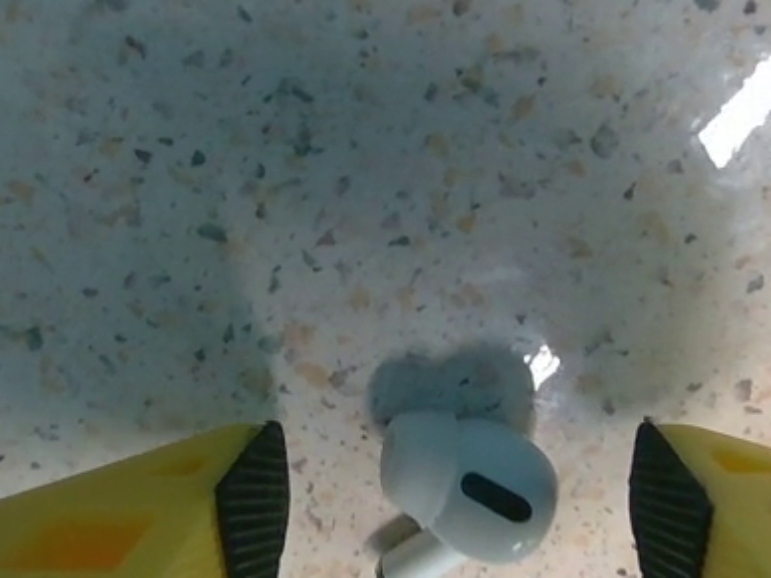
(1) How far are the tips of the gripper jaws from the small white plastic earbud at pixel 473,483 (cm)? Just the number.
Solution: 0.5
